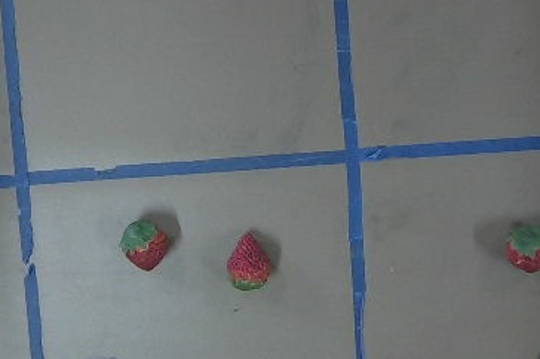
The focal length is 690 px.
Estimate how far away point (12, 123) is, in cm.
50.6
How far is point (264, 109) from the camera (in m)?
0.501
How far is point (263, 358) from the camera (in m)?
0.511
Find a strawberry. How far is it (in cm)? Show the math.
Pixel: (248, 264)
Endpoints: (235, 248), (261, 286)
Size in pixels = √((261 − 235)² + (286 − 248)²) = 46 px
Physical size ≈ 3.2 cm
Depth = focal length × physical size / size in pixels = 690 × 3.2 / 46 = 48.0 cm
